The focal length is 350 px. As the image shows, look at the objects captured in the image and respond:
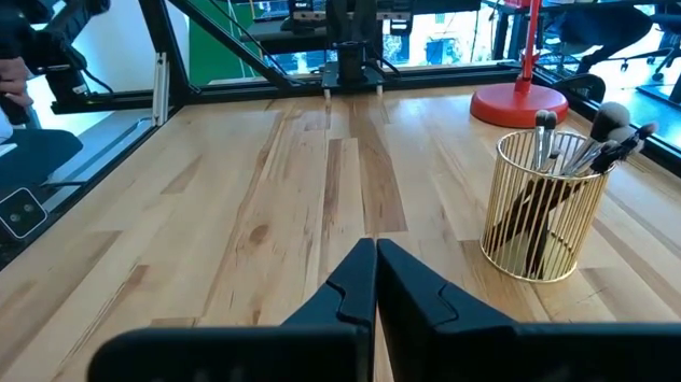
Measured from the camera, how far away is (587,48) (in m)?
2.591

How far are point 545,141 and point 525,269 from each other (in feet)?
0.345

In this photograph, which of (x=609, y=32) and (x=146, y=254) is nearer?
(x=146, y=254)

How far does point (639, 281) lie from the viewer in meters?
0.273

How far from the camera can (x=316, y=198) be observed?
1.343 feet

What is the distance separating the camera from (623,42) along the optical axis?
255.5 centimetres

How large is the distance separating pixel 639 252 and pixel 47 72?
3.100 feet

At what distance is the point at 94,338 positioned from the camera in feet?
0.878

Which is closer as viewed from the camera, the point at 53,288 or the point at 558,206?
the point at 558,206

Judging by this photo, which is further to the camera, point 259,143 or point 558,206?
point 259,143

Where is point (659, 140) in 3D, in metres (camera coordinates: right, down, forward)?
(0.400, -0.063, 0.425)

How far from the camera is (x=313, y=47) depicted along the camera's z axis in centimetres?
104.6

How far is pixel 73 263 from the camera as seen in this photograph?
1.128 feet

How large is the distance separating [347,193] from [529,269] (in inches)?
8.14

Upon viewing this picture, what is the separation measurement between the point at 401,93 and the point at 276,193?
402 mm

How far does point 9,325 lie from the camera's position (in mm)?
285

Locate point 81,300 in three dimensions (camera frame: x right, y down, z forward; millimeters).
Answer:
(-223, 95, 301)

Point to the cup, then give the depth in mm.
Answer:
(544, 208), 256 mm
